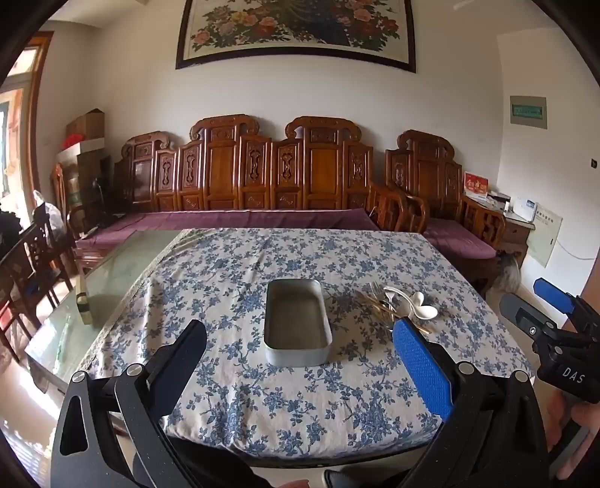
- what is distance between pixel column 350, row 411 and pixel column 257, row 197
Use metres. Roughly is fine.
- Approximately 1.4 metres.
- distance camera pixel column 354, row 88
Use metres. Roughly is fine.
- Approximately 1.3 metres.
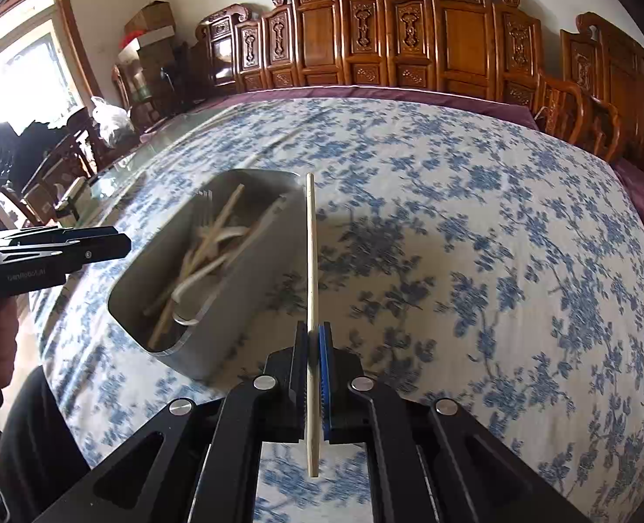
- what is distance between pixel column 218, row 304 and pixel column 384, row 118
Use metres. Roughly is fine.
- Approximately 0.5 metres.
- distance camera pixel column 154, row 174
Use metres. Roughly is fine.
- Approximately 0.5 metres.
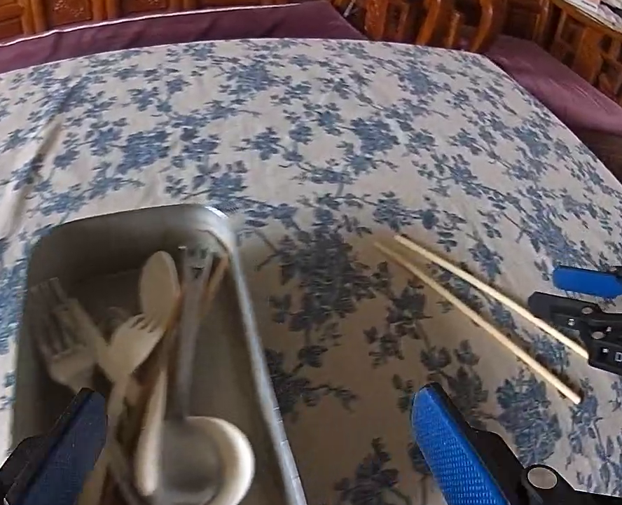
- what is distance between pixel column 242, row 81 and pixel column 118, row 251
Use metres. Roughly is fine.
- Approximately 0.3 metres.
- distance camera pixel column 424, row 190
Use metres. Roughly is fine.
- Approximately 0.4 metres.
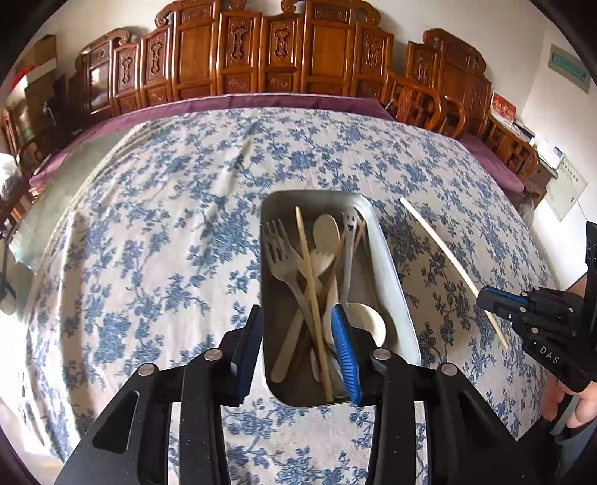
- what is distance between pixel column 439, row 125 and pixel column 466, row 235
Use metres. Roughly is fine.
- Approximately 0.6 metres.
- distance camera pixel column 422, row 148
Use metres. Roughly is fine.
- Approximately 0.5 metres.
